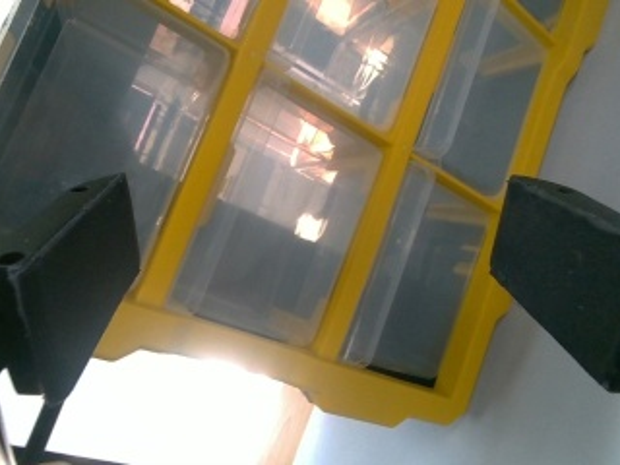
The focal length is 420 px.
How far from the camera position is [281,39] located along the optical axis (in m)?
0.196

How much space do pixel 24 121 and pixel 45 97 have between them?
1.2 centimetres

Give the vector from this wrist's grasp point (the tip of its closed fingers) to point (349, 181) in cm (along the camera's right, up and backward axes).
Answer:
(2.2, 2.2, -11.4)

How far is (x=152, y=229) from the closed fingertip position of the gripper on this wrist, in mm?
93

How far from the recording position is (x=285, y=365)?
201mm

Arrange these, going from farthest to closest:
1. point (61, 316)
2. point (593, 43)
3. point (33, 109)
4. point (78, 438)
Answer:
point (78, 438)
point (593, 43)
point (33, 109)
point (61, 316)

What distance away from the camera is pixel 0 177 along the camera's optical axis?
146 millimetres

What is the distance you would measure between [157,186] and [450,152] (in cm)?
16.8

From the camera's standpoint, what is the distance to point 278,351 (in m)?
0.199

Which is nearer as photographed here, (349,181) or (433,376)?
(349,181)

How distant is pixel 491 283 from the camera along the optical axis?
0.859ft

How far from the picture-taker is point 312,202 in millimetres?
212

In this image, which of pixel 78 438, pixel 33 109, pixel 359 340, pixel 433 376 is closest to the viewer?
pixel 33 109

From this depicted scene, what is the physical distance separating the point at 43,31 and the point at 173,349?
0.133m

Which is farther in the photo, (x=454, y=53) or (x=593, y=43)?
(x=593, y=43)

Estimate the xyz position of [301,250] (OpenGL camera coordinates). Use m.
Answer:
(-0.005, -0.009, -0.210)

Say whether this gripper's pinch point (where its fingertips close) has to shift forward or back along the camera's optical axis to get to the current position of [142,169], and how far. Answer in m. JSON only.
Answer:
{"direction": "forward", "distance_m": 0.064}

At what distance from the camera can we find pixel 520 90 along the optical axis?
0.280 meters

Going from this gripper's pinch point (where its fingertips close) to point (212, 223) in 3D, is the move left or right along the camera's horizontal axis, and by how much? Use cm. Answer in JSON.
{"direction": "left", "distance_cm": 4.2}

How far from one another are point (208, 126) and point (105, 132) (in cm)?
4.2

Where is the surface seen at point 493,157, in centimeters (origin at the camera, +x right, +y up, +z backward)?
(11.5, 4.7, -27.1)

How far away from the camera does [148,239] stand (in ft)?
0.569

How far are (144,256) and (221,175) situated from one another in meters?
0.048

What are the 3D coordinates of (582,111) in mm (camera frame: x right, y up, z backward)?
(176, 79, -281)

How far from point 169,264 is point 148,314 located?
2.2cm

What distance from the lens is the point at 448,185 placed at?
252 millimetres

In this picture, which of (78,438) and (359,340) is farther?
(78,438)
